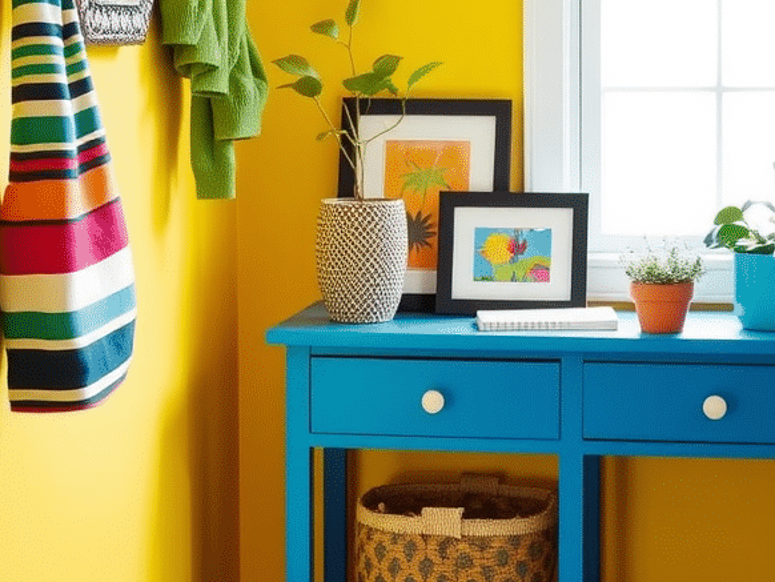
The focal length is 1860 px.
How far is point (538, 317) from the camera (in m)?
3.150
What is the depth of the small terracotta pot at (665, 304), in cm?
313.7
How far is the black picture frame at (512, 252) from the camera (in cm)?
338.9
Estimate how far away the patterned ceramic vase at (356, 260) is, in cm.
320.1
